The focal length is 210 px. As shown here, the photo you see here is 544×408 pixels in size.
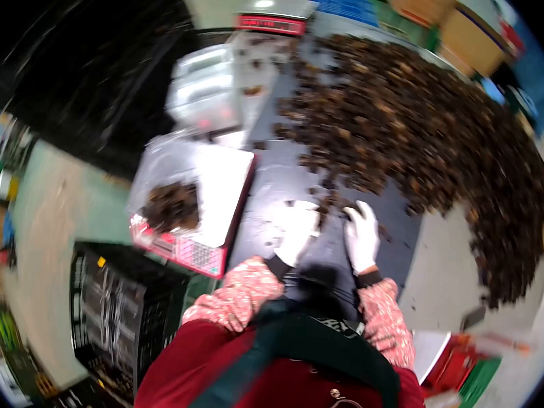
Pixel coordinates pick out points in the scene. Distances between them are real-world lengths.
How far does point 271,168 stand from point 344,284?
358mm

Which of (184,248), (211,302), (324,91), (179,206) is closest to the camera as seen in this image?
(211,302)

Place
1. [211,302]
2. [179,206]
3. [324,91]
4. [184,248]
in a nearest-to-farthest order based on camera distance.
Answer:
[211,302], [179,206], [184,248], [324,91]

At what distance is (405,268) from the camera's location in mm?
472

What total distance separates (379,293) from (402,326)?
0.094 metres

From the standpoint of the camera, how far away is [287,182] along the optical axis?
0.546m

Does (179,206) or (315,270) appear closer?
(179,206)

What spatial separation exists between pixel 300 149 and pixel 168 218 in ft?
1.250

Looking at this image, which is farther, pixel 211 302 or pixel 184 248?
pixel 184 248

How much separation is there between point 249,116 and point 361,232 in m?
0.452

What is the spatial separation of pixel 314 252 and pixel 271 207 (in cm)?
15.7

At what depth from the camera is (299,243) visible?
40.3cm

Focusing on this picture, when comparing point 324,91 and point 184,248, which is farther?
point 324,91

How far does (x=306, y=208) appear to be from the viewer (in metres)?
0.435

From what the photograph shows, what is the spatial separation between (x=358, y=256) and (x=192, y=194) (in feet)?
1.269

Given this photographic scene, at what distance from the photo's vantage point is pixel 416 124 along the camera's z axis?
50.8cm

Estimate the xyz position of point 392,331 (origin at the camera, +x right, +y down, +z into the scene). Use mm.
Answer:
(246, 252, 308)

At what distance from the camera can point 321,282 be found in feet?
1.578

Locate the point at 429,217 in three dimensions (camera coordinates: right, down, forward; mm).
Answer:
(470, 33, 490)

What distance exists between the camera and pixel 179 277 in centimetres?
65.1

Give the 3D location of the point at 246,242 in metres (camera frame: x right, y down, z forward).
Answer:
(-0.065, 0.097, 0.516)

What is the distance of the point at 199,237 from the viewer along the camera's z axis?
445 millimetres

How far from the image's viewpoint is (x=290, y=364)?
0.188 m
